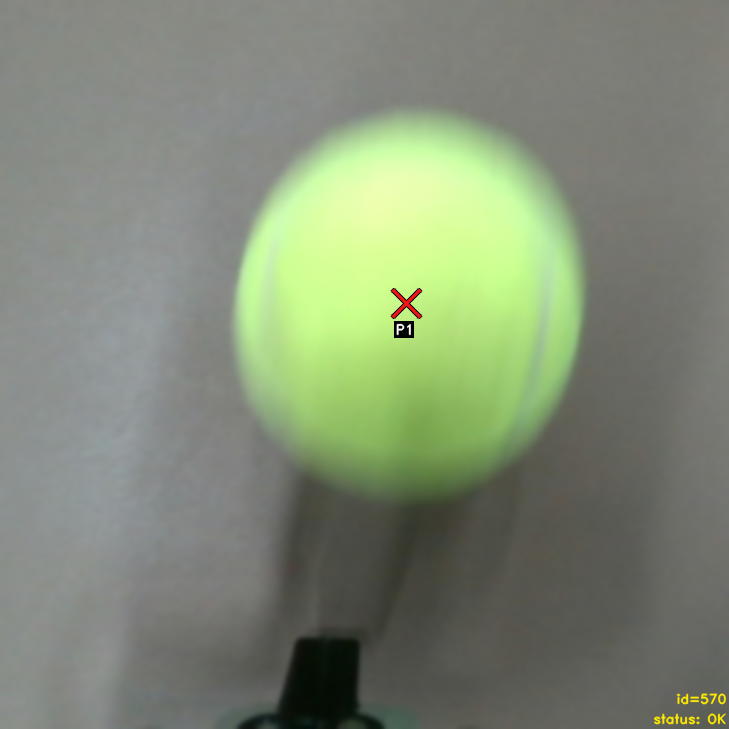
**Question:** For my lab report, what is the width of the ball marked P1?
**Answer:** 0.078 metres

